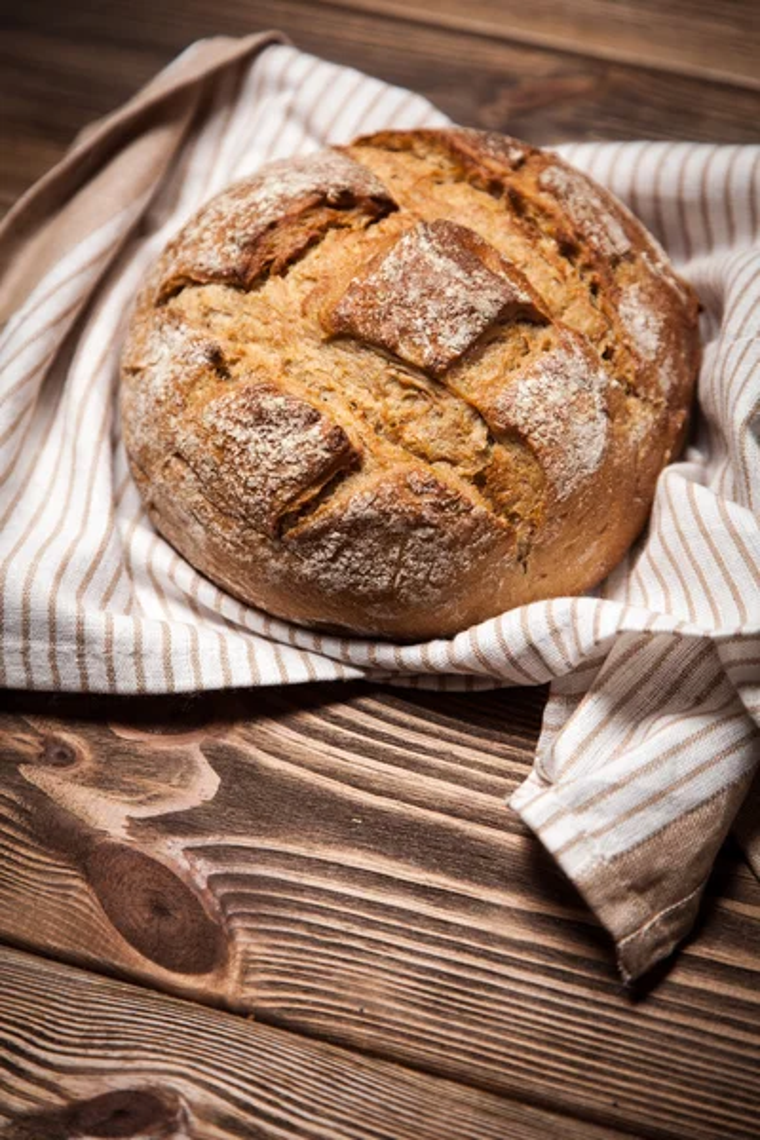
[INFO] true width of the round loaf of bread at x=407, y=380: 22 cm
[INFO] camera-to-round loaf of bread at x=407, y=380 distance: 60 cm
